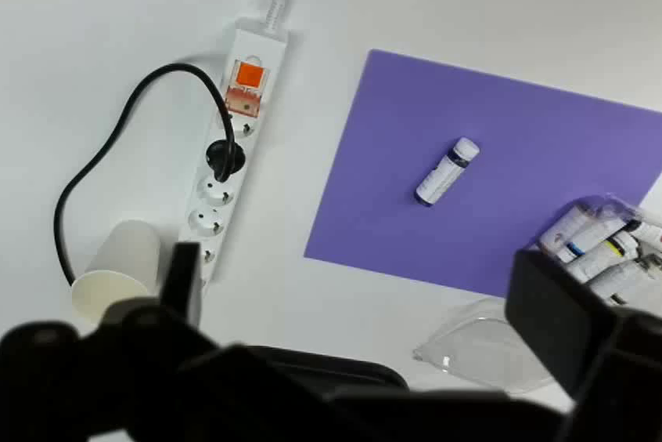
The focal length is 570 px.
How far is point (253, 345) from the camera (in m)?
0.778
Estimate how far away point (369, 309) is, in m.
0.724
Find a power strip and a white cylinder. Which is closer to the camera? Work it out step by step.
Power strip: pixel (256, 56), depth ≈ 53.0 cm
White cylinder: pixel (116, 279), depth ≈ 58.8 cm
Compare the depths: 53.0 < 58.8
Answer: power strip
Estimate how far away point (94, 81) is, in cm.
57.9
